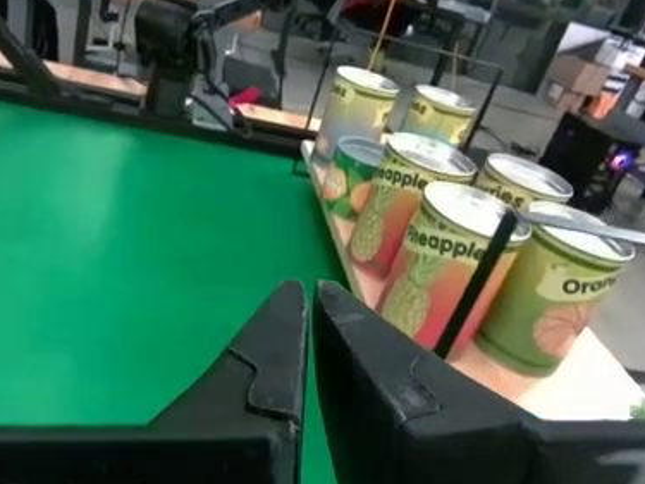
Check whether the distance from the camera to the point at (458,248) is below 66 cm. Yes.
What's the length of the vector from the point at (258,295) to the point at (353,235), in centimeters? Approx. 8.8 cm.
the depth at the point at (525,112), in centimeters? Approx. 458.6 cm.
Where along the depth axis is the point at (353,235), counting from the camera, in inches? Approx. 17.6 in.
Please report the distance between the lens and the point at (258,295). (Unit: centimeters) Approx. 44.1 cm.
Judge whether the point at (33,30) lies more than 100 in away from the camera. No.
